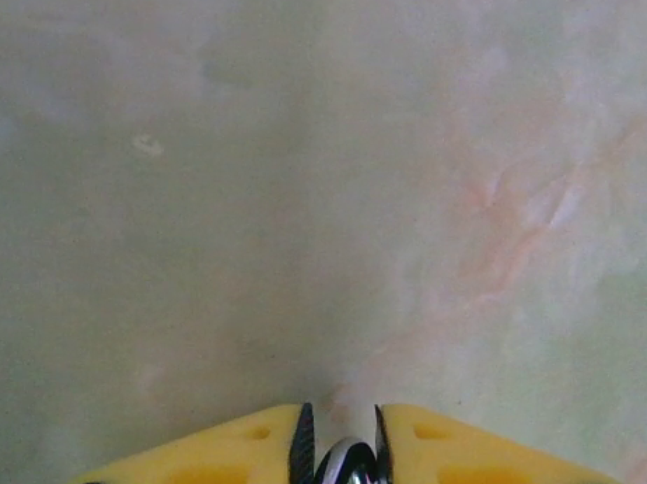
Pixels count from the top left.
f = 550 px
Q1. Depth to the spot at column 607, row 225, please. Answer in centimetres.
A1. 13.1cm

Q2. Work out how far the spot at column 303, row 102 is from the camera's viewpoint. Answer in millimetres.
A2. 84mm

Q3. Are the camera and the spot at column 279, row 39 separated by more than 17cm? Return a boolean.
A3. false

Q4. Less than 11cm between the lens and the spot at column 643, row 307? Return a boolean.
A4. false

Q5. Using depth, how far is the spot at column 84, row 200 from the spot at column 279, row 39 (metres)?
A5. 0.035m

